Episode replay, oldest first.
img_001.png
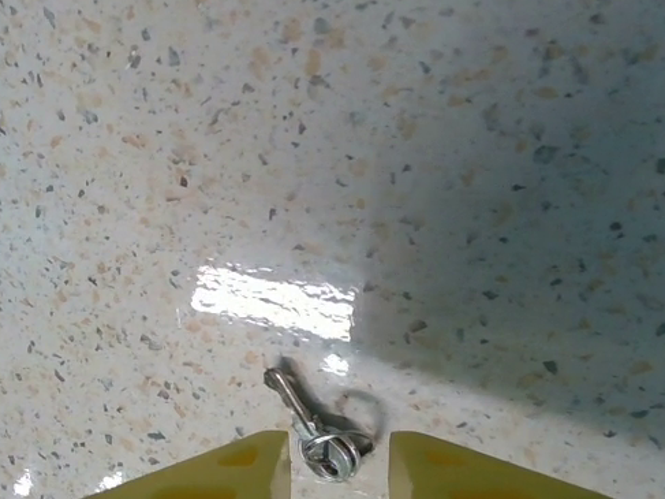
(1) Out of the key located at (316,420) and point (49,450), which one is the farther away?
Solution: point (49,450)
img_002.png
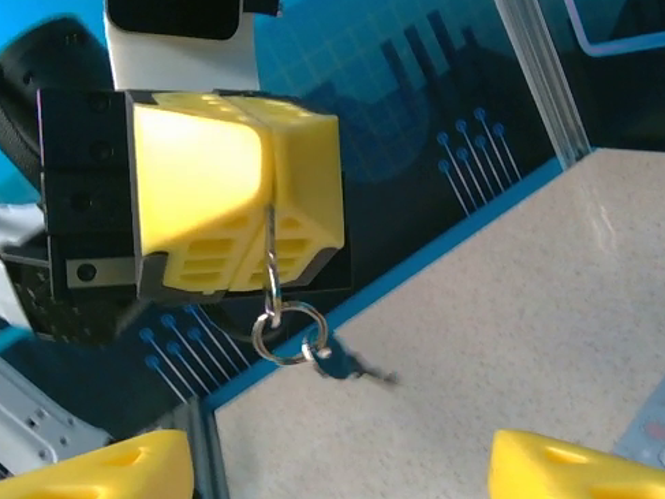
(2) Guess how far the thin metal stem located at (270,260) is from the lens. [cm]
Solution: 12.7 cm
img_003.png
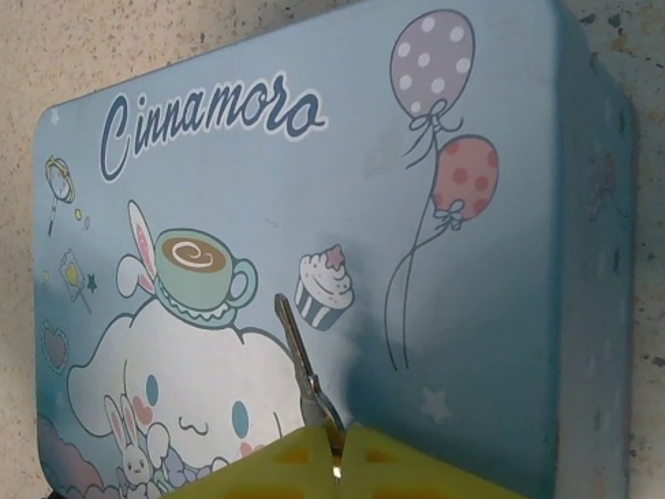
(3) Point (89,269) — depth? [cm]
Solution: 15.5 cm
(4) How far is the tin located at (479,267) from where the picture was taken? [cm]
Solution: 7.9 cm
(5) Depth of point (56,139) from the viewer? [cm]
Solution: 16.8 cm
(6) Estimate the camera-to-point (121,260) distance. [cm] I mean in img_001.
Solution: 13.0 cm
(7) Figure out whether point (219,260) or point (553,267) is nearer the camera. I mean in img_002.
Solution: point (219,260)
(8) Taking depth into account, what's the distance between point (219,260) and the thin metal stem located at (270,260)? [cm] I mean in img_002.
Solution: 1.3 cm
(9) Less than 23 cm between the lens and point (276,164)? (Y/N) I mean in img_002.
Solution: Y
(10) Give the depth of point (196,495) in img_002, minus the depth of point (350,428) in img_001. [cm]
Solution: 47.3 cm
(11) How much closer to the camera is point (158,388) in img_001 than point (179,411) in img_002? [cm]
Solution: 65.8 cm
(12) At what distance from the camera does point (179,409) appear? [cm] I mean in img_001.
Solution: 13.7 cm
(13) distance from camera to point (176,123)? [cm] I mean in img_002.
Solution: 11.4 cm
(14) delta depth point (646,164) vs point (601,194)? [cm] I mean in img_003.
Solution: 3.7 cm
